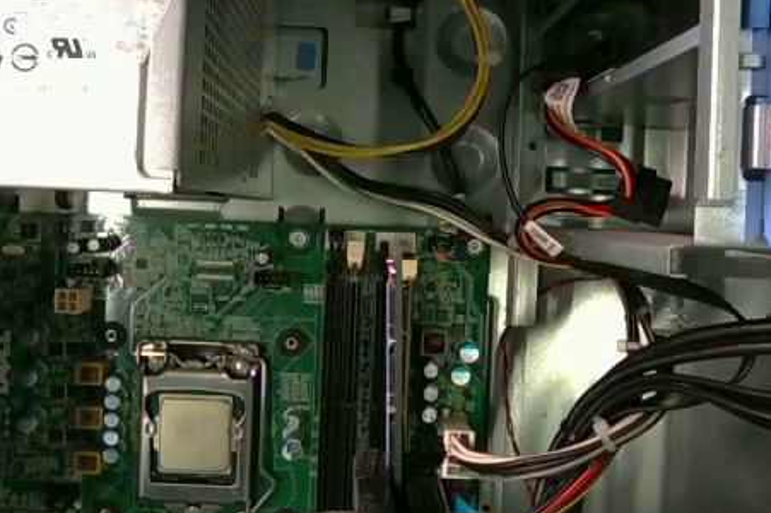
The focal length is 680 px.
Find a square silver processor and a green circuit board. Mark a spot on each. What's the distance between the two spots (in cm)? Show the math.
Square silver processor: at (194, 443), depth ≈ 27.4 cm
Green circuit board: at (35, 385), depth ≈ 28.0 cm
Gap across the image ≈ 7.1 cm
Depth gap = 28.0 - 27.4 = 0.6 cm
Straight-line distance = sqrt(gap across the image^2 + depth gap^2) = sqrt(7.1^2 + 0.6^2) = 7.1 cm
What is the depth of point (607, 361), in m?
0.295
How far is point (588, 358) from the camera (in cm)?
29.4
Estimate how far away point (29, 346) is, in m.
0.273
